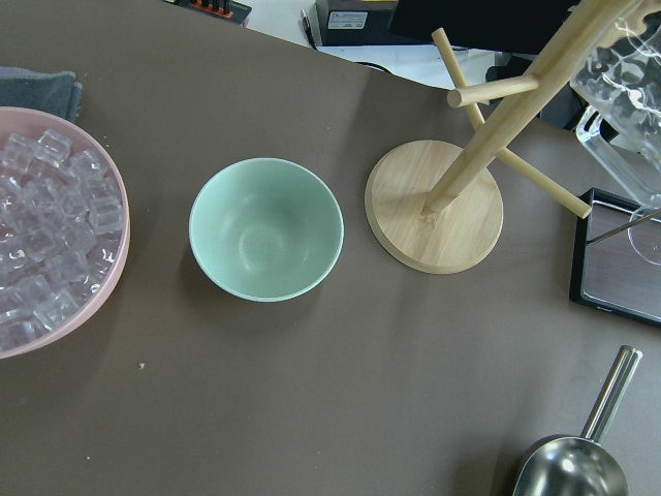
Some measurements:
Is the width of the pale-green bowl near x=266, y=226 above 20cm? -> No
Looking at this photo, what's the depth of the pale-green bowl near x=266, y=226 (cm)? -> 46.7cm or so.
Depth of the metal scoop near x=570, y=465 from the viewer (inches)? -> Looks like 16.6in.
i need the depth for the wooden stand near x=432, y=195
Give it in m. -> Close to 0.477m.
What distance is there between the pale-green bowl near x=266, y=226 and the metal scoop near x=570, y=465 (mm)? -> Approximately 351mm.
